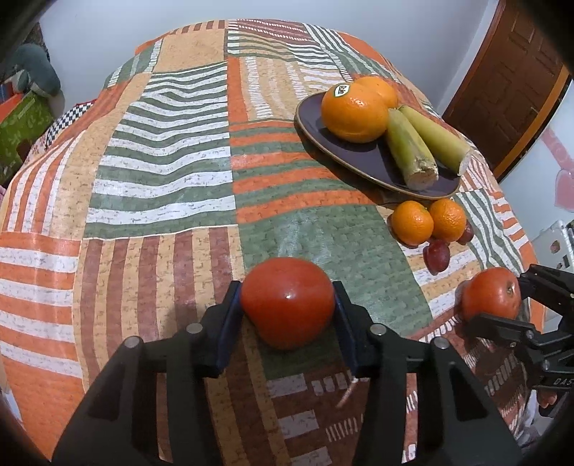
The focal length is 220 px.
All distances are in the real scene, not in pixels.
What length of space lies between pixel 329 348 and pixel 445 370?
68 millimetres

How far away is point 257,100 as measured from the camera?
0.230 metres

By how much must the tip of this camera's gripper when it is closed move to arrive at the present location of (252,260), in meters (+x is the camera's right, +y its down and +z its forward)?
(-0.021, -0.017, 0.001)

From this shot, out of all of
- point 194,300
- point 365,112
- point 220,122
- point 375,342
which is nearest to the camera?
point 375,342

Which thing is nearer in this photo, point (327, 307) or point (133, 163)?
point (327, 307)

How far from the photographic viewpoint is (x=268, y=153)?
0.174m

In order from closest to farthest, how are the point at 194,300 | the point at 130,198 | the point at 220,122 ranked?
the point at 194,300 < the point at 130,198 < the point at 220,122

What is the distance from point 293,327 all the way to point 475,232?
0.204 metres

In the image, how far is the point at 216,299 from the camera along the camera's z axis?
4.53 inches

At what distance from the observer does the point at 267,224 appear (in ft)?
0.475

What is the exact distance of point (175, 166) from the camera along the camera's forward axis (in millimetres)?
161

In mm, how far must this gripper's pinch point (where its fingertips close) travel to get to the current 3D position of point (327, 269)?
27

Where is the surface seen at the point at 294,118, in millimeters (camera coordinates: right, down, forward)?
(7, -118, 210)

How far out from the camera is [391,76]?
33.6cm

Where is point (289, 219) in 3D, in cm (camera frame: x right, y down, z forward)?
(0.1, -0.8, 14.8)

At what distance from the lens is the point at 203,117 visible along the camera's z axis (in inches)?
7.83

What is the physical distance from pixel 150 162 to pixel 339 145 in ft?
0.566

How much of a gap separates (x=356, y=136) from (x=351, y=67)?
273 millimetres

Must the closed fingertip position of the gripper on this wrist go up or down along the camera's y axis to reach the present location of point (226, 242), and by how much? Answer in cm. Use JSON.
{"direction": "up", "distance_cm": 2.8}

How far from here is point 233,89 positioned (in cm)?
23.7

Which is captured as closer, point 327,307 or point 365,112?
point 327,307

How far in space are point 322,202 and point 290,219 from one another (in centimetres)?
2.8

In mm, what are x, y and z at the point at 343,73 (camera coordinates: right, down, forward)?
(98, -278, 307)

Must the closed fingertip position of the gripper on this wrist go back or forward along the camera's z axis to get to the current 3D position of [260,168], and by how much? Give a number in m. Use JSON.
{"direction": "forward", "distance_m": 0.036}

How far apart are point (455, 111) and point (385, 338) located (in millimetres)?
2276

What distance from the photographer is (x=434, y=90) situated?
4.411 feet
